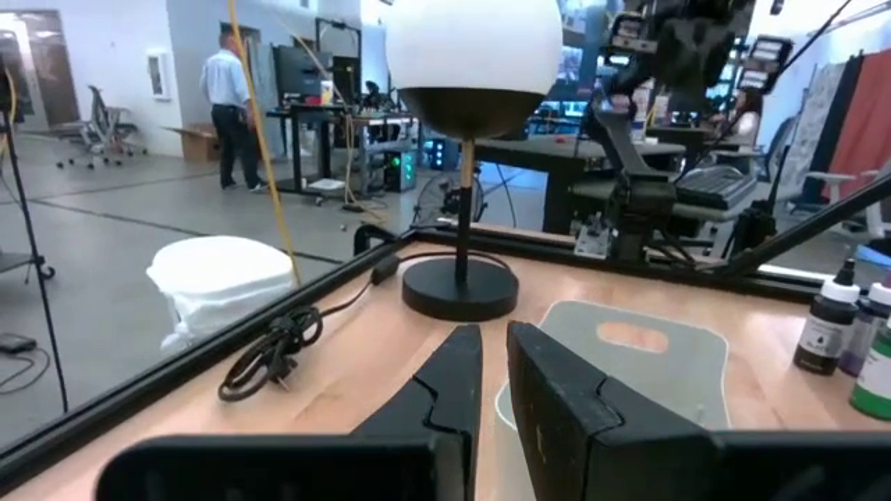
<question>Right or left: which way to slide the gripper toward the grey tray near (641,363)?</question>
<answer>Right, no doubt.</answer>
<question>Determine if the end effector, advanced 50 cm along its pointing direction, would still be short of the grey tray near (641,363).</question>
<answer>No</answer>
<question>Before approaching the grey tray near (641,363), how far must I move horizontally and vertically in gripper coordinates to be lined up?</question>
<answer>Shift 15.6 cm to the right and 16.8 cm down.</answer>
